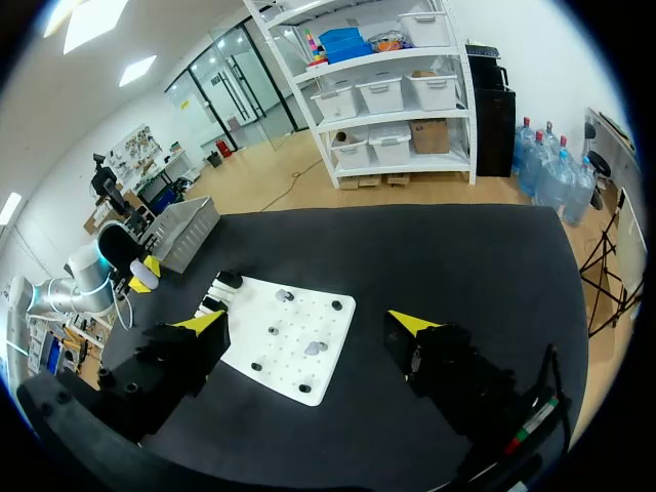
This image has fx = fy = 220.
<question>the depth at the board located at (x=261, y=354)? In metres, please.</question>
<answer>0.276</answer>
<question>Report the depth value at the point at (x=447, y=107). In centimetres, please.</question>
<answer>96.1</answer>
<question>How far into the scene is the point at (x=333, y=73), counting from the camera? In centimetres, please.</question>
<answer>144.1</answer>
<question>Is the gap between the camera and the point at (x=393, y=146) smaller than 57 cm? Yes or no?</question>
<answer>No.</answer>
